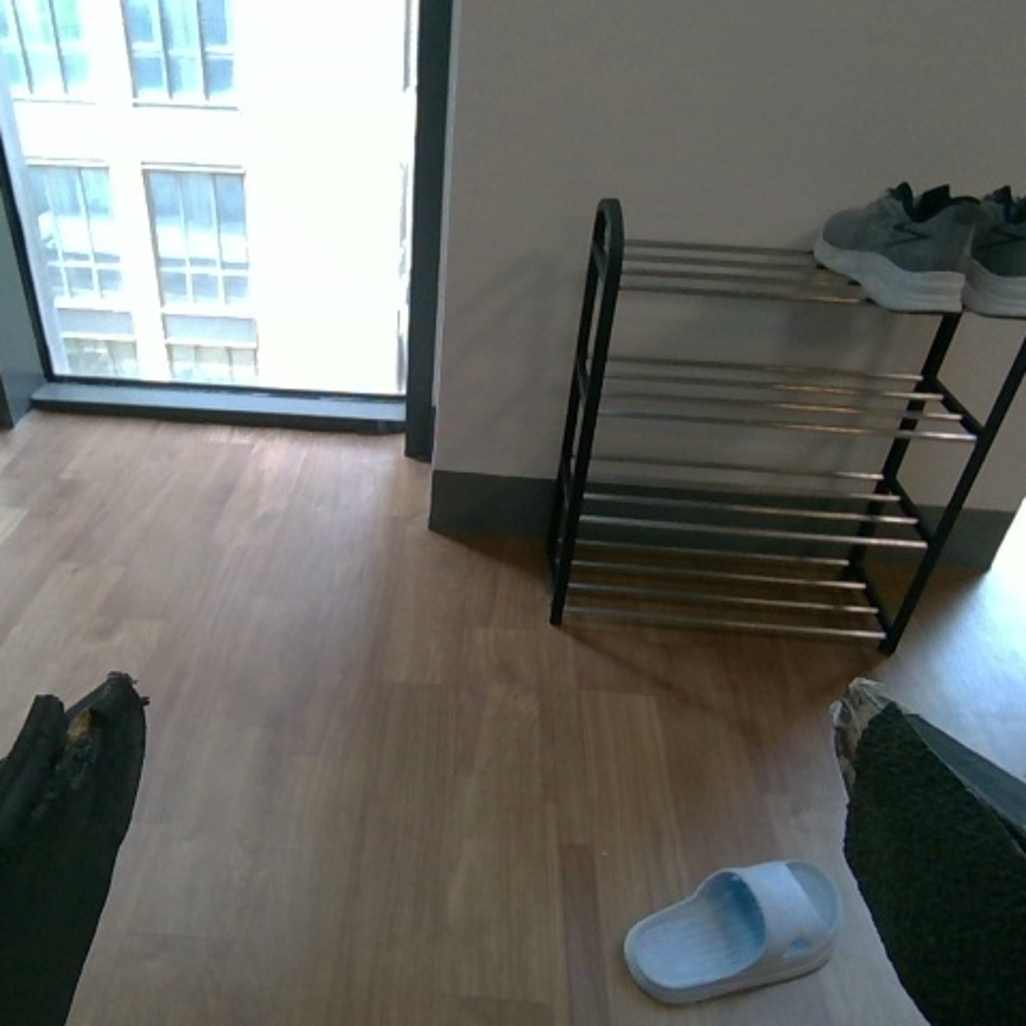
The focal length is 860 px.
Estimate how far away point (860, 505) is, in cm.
125.3
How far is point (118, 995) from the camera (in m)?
0.75
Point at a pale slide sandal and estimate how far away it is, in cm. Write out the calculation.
Position in the image: (759, 924)
Edge pixels: (627, 955), (841, 904)
Span in the image = √((841 − 627)² + (955 − 904)²) = 220 px
Real span ≈ 20.5 cm
Distance from the camera = focal length × real span ÷ span in the image = 860 × 20.5 ÷ 220 = 80.1 cm
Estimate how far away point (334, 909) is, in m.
0.81
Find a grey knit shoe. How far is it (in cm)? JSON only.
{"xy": [903, 246], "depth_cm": 85.9}
